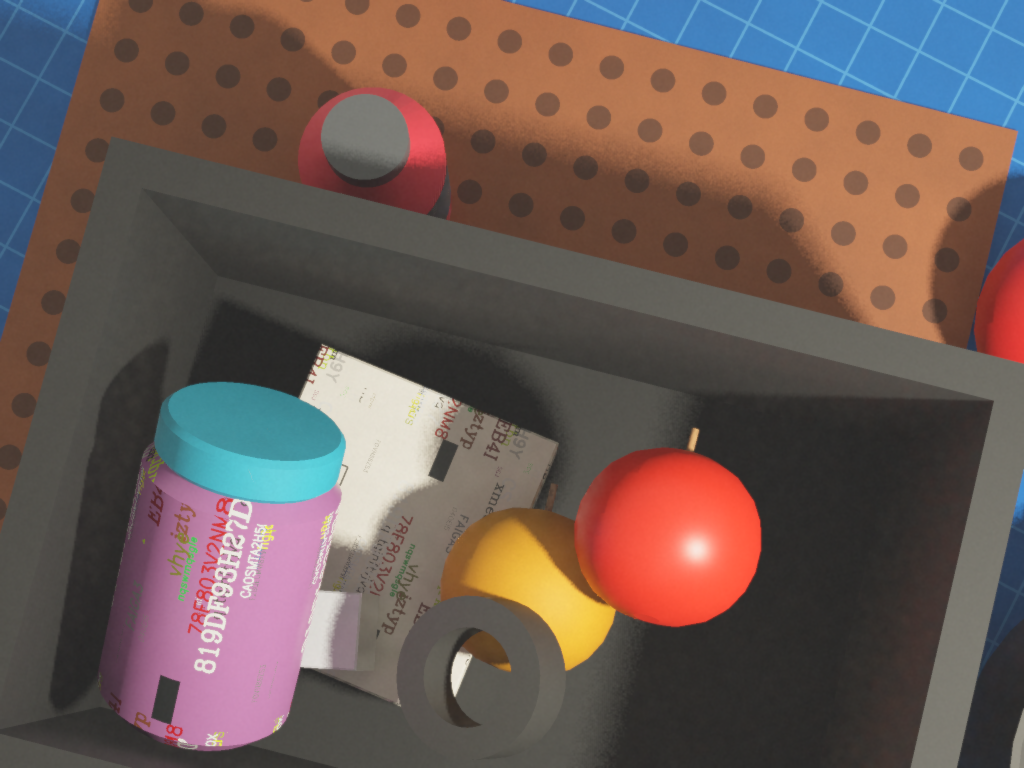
direct distance the jar near column 221, row 565–the cube near column 342, row 632: 8 centimeters
camera-to-jar near column 221, row 565 distance: 63 centimeters
point column 96, row 701 depth estimate: 77 centimeters
point column 37, row 640 observed depth: 65 centimeters
sensor-to-bottle near column 377, row 151 distance: 70 centimeters
